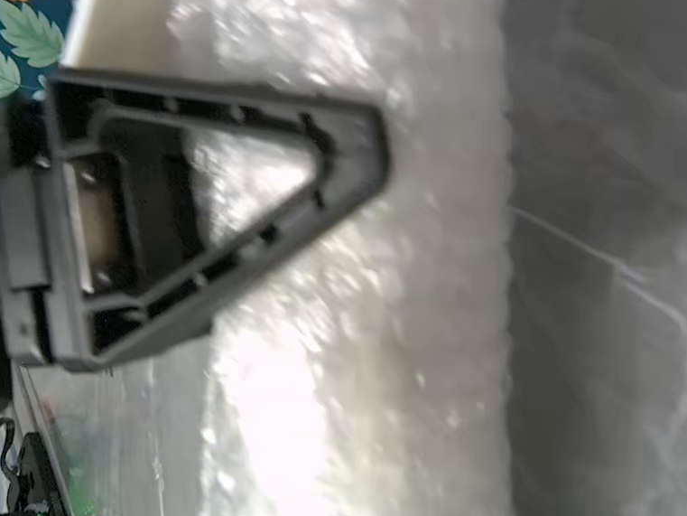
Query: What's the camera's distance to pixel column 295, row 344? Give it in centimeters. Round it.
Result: about 13 cm
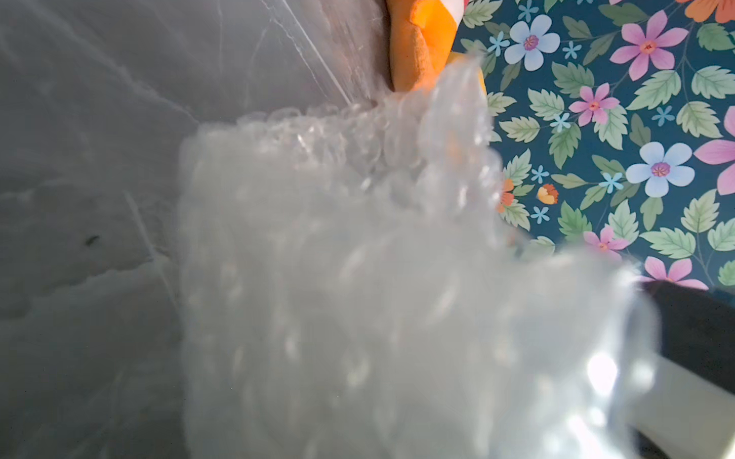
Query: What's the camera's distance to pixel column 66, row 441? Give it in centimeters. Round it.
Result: about 8 cm
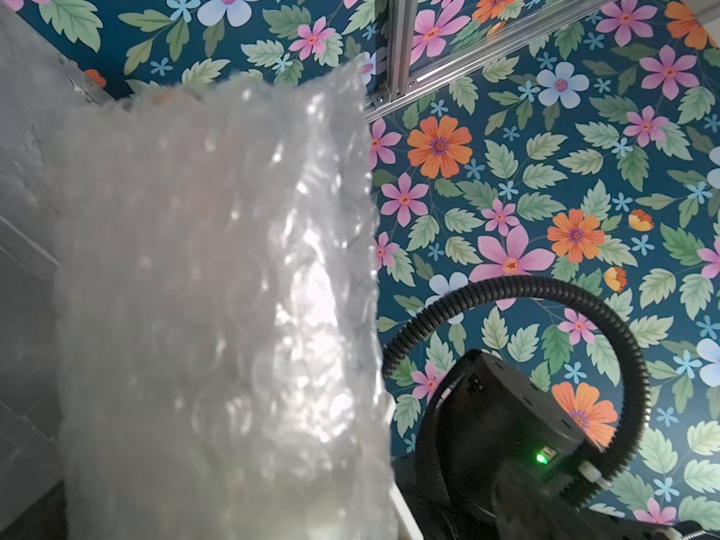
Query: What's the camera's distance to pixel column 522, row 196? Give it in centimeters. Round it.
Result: about 75 cm
